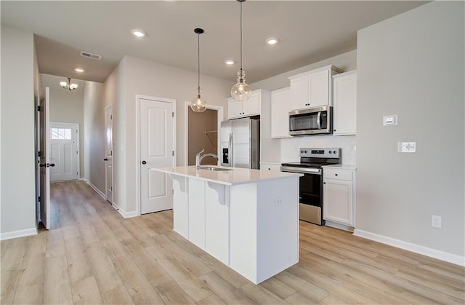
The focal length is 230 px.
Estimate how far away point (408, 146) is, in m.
2.688
